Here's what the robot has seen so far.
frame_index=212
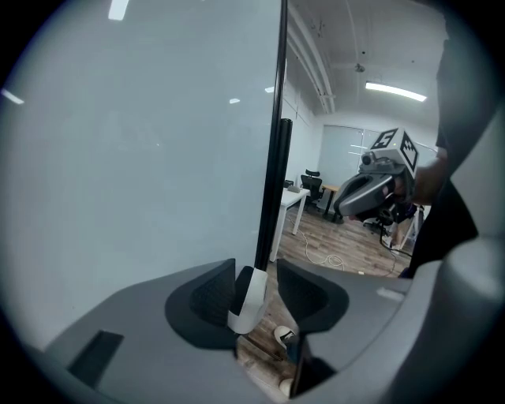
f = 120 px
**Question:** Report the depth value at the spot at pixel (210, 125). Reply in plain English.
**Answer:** The camera is 8.2 cm from the spot at pixel (210, 125).

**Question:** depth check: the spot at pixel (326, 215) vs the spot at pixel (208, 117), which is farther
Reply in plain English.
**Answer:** My answer is the spot at pixel (326, 215).

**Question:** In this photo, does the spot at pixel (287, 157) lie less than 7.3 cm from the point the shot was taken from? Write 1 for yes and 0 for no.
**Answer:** 0

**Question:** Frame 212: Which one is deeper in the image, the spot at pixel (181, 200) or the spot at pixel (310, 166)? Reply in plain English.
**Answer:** The spot at pixel (310, 166) is the more distant one.

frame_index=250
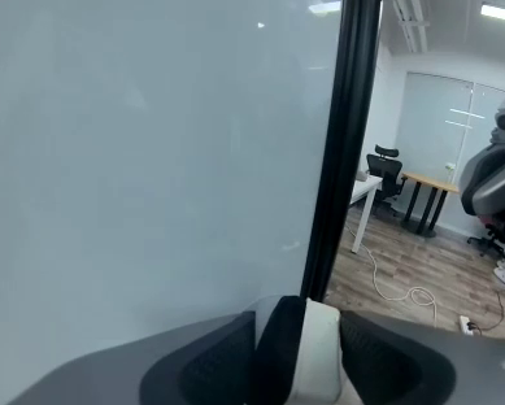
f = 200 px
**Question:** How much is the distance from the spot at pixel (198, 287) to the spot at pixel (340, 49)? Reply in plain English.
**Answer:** Approximately 15.6 cm.

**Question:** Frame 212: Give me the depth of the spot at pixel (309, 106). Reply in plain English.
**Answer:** Looks like 215.1 cm.

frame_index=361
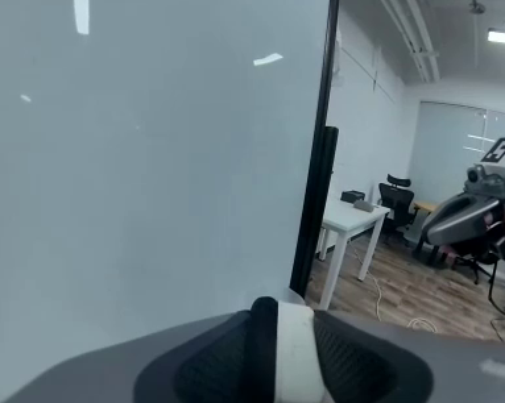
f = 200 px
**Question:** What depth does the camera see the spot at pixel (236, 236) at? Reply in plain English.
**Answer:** Somewhere near 21.1 cm.

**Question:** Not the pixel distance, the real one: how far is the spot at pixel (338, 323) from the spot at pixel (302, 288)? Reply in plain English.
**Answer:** The distance is about 26.3 cm.

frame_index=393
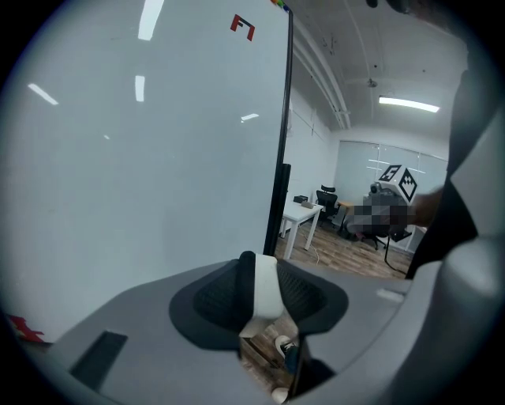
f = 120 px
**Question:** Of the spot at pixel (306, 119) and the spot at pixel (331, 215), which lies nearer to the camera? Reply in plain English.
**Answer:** Closer: the spot at pixel (306, 119)

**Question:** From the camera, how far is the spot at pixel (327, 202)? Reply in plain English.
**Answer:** I'd estimate 242.0 cm.

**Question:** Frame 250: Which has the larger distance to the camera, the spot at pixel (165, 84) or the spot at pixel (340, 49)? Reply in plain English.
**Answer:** Probably the spot at pixel (340, 49).

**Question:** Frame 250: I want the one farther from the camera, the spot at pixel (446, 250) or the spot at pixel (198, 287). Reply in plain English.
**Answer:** The spot at pixel (446, 250) lies farther out.

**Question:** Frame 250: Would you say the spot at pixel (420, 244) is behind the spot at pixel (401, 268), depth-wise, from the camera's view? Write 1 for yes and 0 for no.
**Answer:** 1

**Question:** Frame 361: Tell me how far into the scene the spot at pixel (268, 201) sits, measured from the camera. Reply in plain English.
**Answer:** It's roughly 22.6 cm from the lens.

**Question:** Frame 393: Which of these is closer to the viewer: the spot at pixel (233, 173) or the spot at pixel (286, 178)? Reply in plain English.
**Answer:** The spot at pixel (233, 173).

